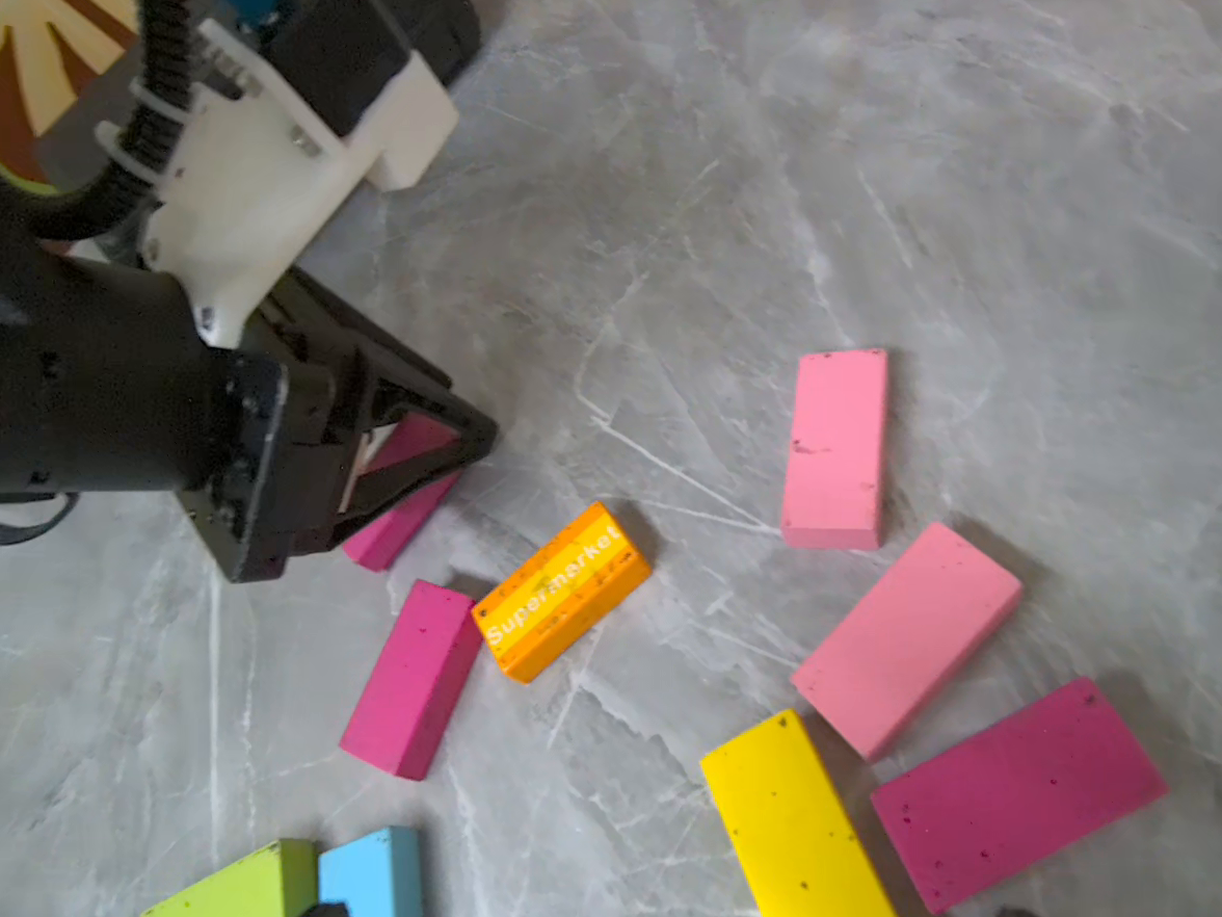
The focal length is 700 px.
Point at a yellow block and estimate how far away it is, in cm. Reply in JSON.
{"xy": [802, 855], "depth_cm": 17.7}
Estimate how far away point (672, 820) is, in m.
0.21
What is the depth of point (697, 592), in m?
0.23
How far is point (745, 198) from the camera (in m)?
0.29
